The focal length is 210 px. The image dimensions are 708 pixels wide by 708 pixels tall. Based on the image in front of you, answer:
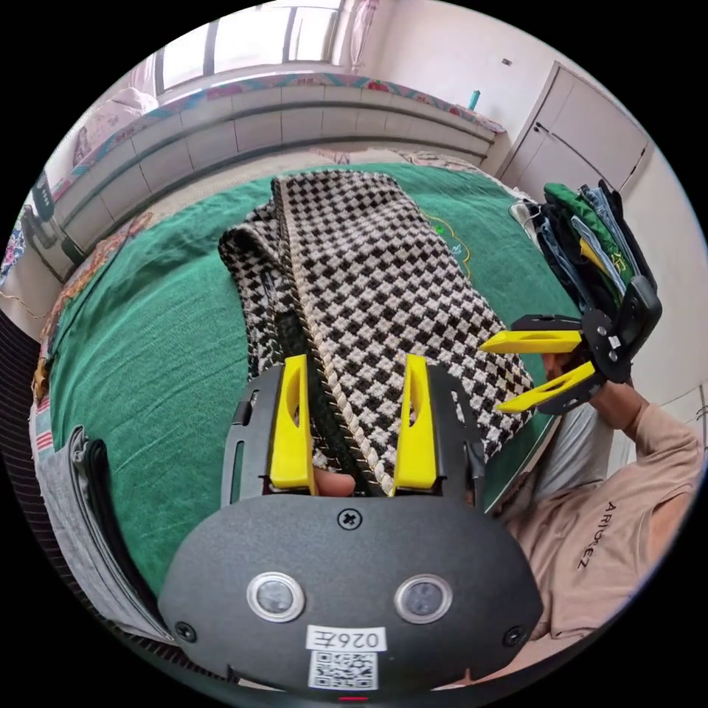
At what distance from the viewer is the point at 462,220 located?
1.553 feet

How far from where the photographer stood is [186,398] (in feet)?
0.762

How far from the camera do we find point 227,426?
0.221m

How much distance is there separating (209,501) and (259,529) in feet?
0.870

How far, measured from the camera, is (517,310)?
37.8 centimetres

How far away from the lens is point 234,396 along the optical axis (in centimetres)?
24.4

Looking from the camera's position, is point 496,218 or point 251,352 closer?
point 251,352

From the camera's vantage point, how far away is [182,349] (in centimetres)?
25.3

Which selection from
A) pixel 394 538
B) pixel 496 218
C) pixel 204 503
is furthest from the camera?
pixel 496 218

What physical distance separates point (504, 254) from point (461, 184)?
40.3 cm

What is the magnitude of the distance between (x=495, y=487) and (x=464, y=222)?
64.3cm

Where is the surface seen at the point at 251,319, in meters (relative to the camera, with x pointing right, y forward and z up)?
(-0.148, 0.269, 0.057)

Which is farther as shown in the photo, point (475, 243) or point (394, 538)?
point (475, 243)

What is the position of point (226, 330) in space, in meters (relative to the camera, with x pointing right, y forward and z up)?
(-0.193, 0.271, 0.044)

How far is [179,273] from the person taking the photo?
307 millimetres

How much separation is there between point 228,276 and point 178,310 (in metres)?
0.108

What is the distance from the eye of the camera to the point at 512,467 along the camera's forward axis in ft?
0.841

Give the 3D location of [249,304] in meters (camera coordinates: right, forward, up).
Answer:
(-0.155, 0.273, 0.080)

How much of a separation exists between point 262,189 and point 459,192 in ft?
2.154

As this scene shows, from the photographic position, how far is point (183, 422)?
221 millimetres

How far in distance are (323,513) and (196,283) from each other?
417 mm

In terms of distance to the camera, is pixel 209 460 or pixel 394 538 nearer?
pixel 394 538

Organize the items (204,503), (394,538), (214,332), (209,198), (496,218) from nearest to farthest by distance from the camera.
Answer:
(394,538)
(204,503)
(214,332)
(209,198)
(496,218)
